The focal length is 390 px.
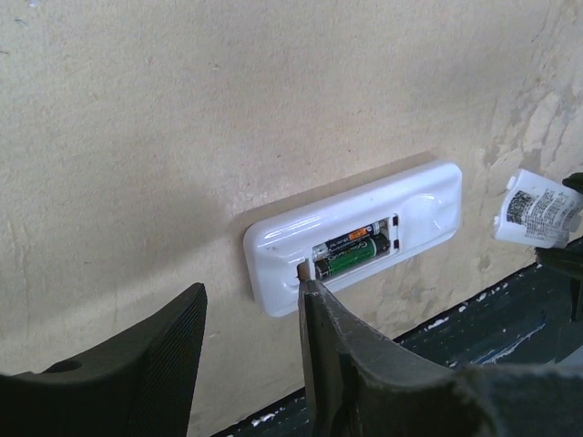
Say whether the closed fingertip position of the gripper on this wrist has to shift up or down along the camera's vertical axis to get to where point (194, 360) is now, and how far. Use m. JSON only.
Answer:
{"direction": "down", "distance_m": 0.017}

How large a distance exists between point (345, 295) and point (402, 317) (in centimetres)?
5.6

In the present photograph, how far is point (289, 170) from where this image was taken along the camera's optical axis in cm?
18.8

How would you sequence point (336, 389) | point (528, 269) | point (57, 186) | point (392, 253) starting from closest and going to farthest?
point (336, 389) → point (57, 186) → point (392, 253) → point (528, 269)

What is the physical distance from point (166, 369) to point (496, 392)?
0.071m

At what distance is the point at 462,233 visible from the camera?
0.266 meters

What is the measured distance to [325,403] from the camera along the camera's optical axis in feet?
0.297

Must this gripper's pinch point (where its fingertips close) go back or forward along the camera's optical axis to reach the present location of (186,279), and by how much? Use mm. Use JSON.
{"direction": "forward", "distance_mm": 31}

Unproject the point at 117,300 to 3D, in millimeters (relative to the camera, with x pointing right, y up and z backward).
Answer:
(-75, -36, -165)

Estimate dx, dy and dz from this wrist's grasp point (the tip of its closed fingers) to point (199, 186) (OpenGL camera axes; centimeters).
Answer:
(-2.7, 4.0, -2.1)

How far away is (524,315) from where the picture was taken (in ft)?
1.085

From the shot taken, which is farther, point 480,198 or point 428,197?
point 480,198

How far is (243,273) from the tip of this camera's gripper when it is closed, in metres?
0.046

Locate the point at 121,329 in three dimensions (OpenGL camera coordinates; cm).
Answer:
(-7.5, -4.9, -17.0)

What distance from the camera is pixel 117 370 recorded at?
6.5 cm

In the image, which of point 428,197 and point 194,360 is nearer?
point 194,360

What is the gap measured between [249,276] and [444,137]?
0.139 meters

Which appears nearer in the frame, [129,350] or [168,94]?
[129,350]

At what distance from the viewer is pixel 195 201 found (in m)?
0.170

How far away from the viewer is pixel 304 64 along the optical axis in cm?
17.6

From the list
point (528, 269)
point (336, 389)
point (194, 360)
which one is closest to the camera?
point (336, 389)

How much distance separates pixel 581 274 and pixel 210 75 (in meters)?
0.158

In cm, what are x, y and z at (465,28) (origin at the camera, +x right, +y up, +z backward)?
(9.5, 10.4, -21.6)

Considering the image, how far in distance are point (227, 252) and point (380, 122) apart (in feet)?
0.340

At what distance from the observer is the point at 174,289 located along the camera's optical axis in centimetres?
17.7

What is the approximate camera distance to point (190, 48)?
0.151 meters

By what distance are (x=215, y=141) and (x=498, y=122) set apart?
0.186 metres
